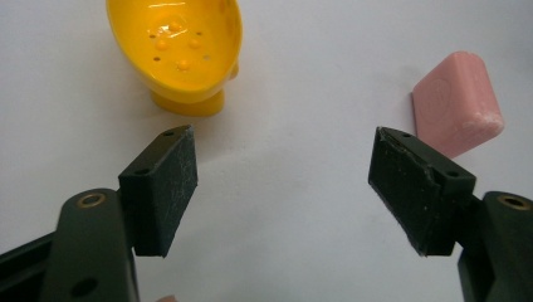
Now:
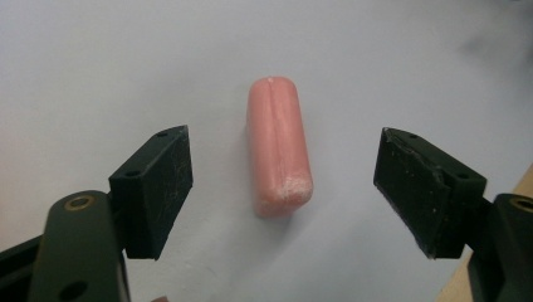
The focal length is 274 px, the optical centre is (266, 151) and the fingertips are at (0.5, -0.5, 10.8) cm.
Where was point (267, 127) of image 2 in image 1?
[468, 80]
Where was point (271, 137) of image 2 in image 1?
[472, 86]
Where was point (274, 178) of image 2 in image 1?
[479, 108]
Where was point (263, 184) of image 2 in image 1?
[466, 111]
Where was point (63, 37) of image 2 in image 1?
out of view
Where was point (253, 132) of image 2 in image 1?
[454, 84]
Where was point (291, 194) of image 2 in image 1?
[493, 122]
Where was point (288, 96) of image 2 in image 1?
[481, 67]
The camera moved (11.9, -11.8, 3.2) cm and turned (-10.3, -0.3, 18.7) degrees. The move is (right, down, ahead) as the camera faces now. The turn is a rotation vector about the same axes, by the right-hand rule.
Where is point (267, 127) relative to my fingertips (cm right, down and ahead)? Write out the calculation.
In image 1: (468, 80)
Lens distortion: small
With the camera's turn undone = (468, 80) rotated by (10.3, 0.3, -18.7) degrees = (443, -45)
Disparity in x = 443 - 267 = 176 px
Pixels from centre = 443 - 266 = 177 px
Depth = (focal length × move right - pixels from centre × move ahead) / disparity = (274 × 11.9 - 177 × 3.2) / 176 = (3260.6 - 566.4) / 176 = 2694.2 / 176 = 15.3 cm
Right of the camera = (x - centre x) × depth / focal length = (267 - 266) × 15.3 / 274 = 0.1 cm
Down from the camera = (y - centre y) × depth / focal length = (127 - 151) × 15.3 / 274 = -1.3 cm
Offset = (right, down, depth) - fingertips = (0.1, -1.3, 15.3) - (0.5, -0.5, 10.8) = (-0.4, -0.8, 4.5) cm
Between the fingers? no
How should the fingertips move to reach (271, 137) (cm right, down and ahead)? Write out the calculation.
In image 1: (472, 86)
Lens distortion: small
With the camera's turn undone = (472, 86) rotated by (10.3, 0.3, -18.7) degrees = (449, -39)
Disparity in x = 449 - 271 = 178 px
Pixels from centre = 449 - 266 = 183 px
Depth = (focal length × move right - pixels from centre × move ahead) / disparity = (274 × 11.9 - 183 × 3.2) / 178 = (3260.6 - 585.6) / 178 = 2675 / 178 = 15.0 cm
Right of the camera = (x - centre x) × depth / focal length = (271 - 266) × 15.0 / 274 = 0.3 cm
Down from the camera = (y - centre y) × depth / focal length = (137 - 151) × 15.0 / 274 = -0.8 cm
Offset = (right, down, depth) - fingertips = (0.3, -0.8, 15.0) - (0.5, -0.5, 10.8) = (-0.2, -0.3, 4.2) cm
Between the fingers? no
